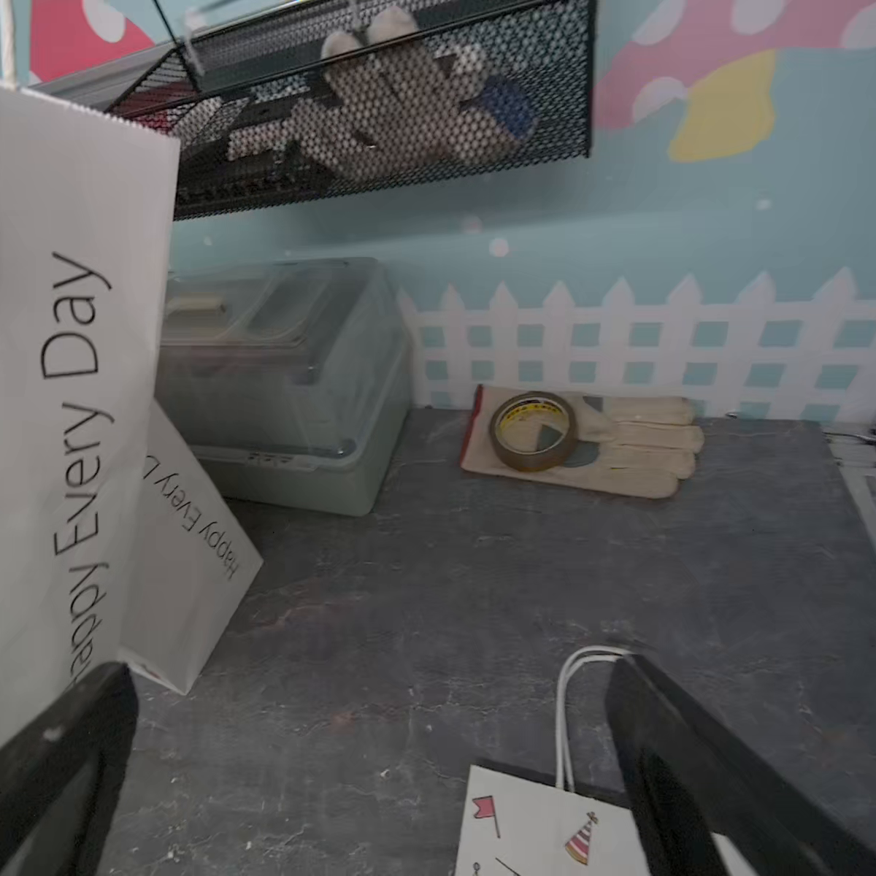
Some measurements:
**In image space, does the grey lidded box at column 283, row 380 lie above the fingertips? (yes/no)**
Yes.

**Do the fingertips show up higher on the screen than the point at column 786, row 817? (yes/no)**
Yes.

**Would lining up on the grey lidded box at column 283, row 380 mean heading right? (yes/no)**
No.

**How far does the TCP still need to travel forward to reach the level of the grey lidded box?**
37.0 cm.

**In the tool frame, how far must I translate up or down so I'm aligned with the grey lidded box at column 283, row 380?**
8.5 cm down.

